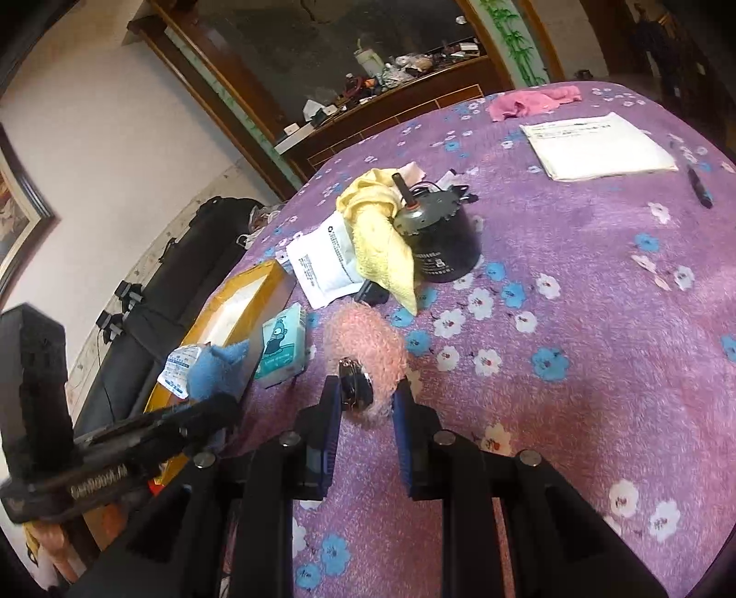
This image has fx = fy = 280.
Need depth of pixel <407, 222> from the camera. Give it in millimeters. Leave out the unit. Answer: 202
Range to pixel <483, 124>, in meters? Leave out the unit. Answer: 0.398
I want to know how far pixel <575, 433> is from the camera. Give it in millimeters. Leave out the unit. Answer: 101
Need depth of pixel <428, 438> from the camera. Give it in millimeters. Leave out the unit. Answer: 82
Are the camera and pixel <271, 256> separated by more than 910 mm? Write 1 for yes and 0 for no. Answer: 0
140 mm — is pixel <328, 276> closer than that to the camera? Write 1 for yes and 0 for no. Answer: 0
